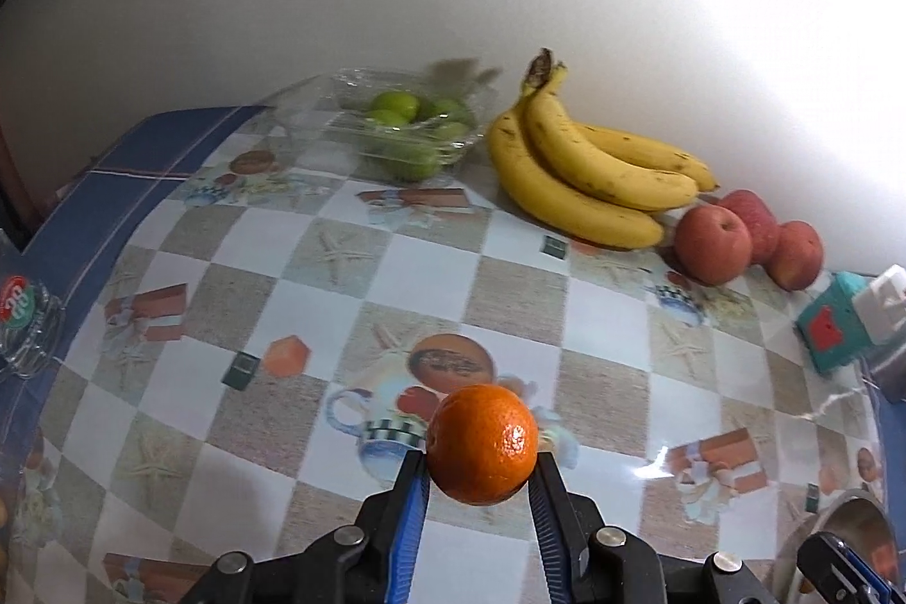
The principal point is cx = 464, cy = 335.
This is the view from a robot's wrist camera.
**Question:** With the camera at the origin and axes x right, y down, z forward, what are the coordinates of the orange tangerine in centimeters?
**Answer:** (0.2, 2.2, 10.1)

